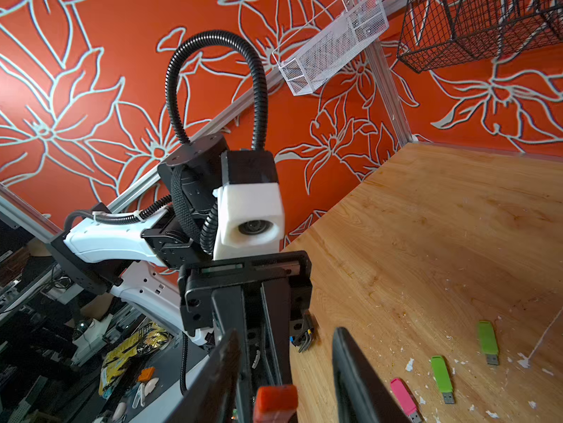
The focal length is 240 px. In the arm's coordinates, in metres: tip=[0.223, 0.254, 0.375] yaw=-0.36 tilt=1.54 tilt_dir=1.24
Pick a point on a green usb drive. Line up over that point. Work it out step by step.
Green usb drive: at (440, 371)
Where the gripper would land: below the image
Error right in the image ≈ 0.042 m
Error up in the image ≈ 0.135 m
Image right, in the arm's axes = (cos(yaw), sin(yaw)) = (cos(-0.36), sin(-0.36)) = (0.936, -0.352)
Image up, in the arm's axes = (-sin(yaw), cos(yaw)) = (0.352, 0.936)
Move = error right × image right + error up × image up = 0.042 × (0.936, -0.352) + 0.135 × (0.352, 0.936) = (0.087, 0.112) m
Goal = tip + move = (0.223, 0.254) + (0.087, 0.112) = (0.310, 0.366) m
Length of the move = √(0.087² + 0.112²) = 0.142 m
Already lined up (within 0.02 m)? 0.142 ≥ 0.02, so no
